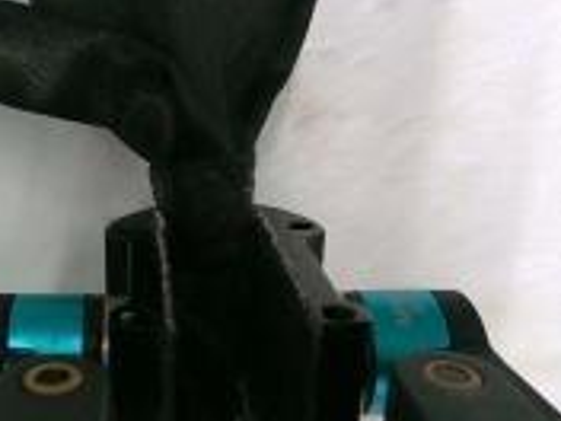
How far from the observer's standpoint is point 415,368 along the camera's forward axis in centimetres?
7.7

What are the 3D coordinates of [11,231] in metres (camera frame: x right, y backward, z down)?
(-0.045, -0.111, 0.003)

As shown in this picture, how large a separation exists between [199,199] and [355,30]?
0.057 metres

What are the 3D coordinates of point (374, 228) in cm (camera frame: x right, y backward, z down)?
(1.7, -13.4, 0.3)

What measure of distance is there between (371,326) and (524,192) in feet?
0.227

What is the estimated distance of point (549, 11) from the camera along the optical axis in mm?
151

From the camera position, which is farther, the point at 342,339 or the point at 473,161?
the point at 473,161

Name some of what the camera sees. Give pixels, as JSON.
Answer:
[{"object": "black bow tie", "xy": [164, 36]}]

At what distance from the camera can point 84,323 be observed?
8.3 centimetres

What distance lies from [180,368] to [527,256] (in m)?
0.081

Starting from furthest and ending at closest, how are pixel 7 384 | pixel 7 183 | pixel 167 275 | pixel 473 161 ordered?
pixel 473 161, pixel 7 183, pixel 167 275, pixel 7 384

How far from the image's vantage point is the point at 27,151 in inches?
4.50

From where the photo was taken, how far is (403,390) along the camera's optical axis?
7.5cm

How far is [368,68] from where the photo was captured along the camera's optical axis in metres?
0.136

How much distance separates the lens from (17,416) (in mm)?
62

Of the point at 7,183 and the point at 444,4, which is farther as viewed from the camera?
the point at 444,4

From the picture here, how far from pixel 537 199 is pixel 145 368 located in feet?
0.310

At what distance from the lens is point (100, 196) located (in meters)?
0.115
